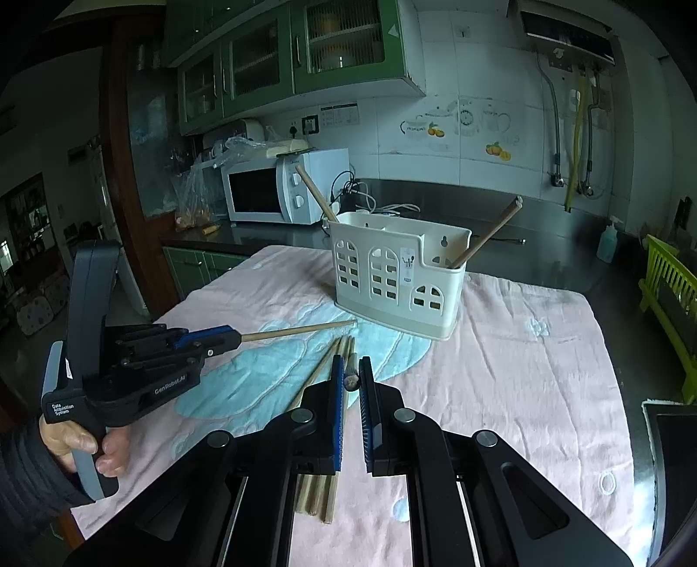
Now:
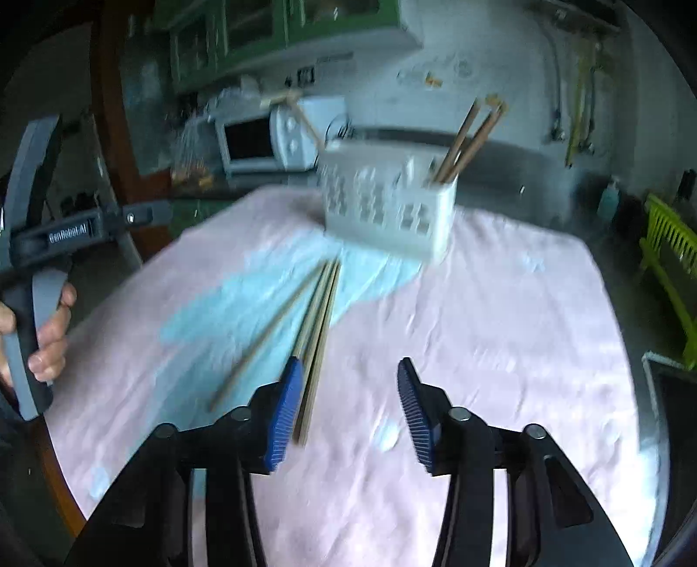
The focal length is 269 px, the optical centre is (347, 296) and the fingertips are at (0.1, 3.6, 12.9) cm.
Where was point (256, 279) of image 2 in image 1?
[271, 355]
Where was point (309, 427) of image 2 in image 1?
[334, 508]
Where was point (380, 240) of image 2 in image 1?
[392, 316]
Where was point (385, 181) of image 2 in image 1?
[398, 261]
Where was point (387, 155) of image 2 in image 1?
[401, 236]
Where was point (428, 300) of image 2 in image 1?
[440, 378]
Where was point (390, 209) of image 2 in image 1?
[402, 288]
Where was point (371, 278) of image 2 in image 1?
[385, 356]
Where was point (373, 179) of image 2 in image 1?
[386, 258]
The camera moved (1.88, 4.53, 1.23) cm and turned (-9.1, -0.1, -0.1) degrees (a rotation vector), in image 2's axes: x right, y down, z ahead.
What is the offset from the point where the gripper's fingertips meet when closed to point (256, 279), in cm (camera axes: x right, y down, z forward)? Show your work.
Same point in image 1: (271, 355)
Lens distortion: too large to triangulate
Depth by eye: about 34.3 cm
Right of the camera: about -12.1 cm
Down from the camera: about -2.3 cm
From the fingertips = (right, down, depth) - fingertips = (-12.1, -2.3, 34.3) - (0.1, 3.6, 12.9) = (-12.2, -5.9, 21.4) cm
Between the fingers? no
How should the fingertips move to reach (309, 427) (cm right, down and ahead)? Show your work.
Same point in image 1: (334, 508)
Lens distortion: significant, but it mostly cancels in the depth
With the camera's turn undone = (334, 508) rotated by (9.1, 0.1, 0.1) degrees = (335, 446)
Parallax in x = 335 - 309 = 26 px
Pixels from centre = 335 - 347 = -12 px
Depth = (focal length * move right - pixels from centre * move ahead) / parallax = (269 * 1.88 - (-12) * 1.23) / 26 = (505.72 - (-14.76)) / 26 = 520.48 / 26 = 20.0 cm
Right of the camera: about -3.1 cm
Down from the camera: about 10.7 cm
From the fingertips = (right, down, depth) - fingertips = (-3.1, 10.7, 20.0) - (0.1, 3.6, 12.9) = (-3.2, 7.1, 7.1) cm
Between the fingers? no
